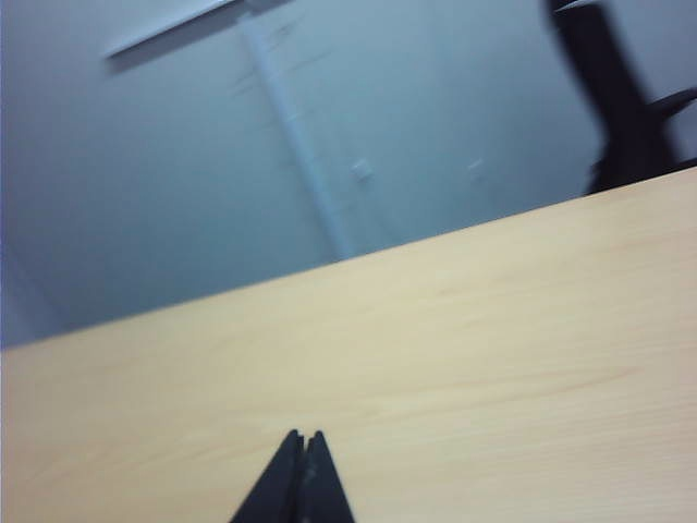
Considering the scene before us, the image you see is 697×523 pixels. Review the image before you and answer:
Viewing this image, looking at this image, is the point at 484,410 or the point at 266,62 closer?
the point at 484,410

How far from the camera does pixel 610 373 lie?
36.6 centimetres

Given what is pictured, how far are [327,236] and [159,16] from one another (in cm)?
101.3

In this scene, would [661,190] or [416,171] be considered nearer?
[661,190]

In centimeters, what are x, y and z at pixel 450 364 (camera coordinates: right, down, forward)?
(8.6, 9.4, 44.4)

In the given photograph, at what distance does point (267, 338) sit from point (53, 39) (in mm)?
1859

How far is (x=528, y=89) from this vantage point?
1.72 m

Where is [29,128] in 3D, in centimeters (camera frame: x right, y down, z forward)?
(-132.9, -54.0, 203.3)

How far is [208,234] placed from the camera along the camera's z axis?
2.14 metres

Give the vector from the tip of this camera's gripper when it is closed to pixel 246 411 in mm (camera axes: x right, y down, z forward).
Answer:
(-97, 111, 392)

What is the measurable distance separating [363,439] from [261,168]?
1.72 metres

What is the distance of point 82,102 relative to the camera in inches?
77.01

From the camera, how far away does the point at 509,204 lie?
1891 mm

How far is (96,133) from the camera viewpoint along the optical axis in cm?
200.4

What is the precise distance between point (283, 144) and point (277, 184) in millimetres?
168

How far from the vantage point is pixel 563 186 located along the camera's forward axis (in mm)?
1831

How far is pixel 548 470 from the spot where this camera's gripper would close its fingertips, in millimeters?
265

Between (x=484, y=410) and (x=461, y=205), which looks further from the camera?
(x=461, y=205)

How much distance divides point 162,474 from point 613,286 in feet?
1.46

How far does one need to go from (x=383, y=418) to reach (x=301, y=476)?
0.33 m

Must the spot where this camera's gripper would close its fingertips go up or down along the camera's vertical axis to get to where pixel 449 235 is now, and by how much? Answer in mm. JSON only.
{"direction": "up", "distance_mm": 73}

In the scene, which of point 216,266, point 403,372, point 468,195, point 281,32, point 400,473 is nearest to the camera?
point 400,473

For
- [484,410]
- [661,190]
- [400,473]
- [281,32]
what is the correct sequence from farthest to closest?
[281,32]
[661,190]
[484,410]
[400,473]

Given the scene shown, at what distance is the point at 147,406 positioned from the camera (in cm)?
56.9

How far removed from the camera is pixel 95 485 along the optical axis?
45.9 centimetres

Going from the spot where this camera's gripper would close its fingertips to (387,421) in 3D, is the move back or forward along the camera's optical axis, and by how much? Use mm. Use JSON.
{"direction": "forward", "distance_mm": 306}

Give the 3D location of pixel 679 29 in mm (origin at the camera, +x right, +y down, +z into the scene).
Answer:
(1031, -731, 1570)
